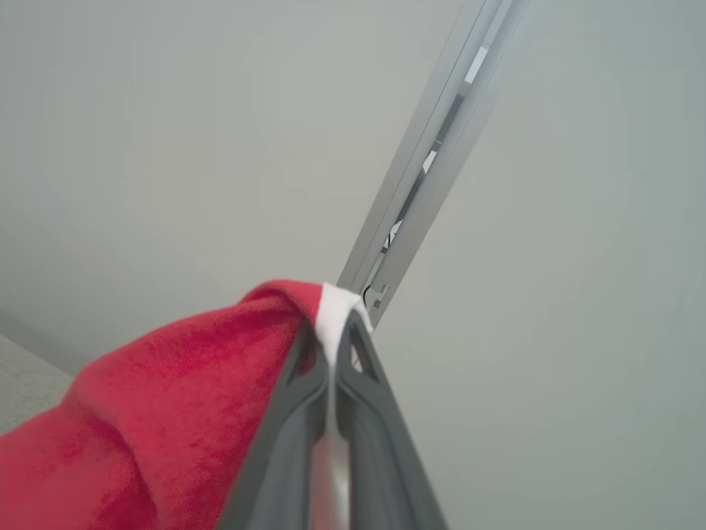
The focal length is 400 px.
Measure how far pixel x=380, y=316 and pixel x=194, y=269 are from each other. Answer in cm. Leave out the unit.
Answer: 27.7
How far are pixel x=537, y=56 and pixel x=546, y=365 from each other in cm? Leave out the unit.
Answer: 35.6
Would pixel x=546, y=365 be more than 70cm from the camera in this shot?
Answer: no
Please tell me the depth of pixel x=633, y=518 as seen from the camera. Answer in cm. Leave out the unit.
Answer: 51.7
Tell me the distance from the viewpoint to pixel x=537, y=56. Answer in cm. Leave out the unit.
Answer: 44.5
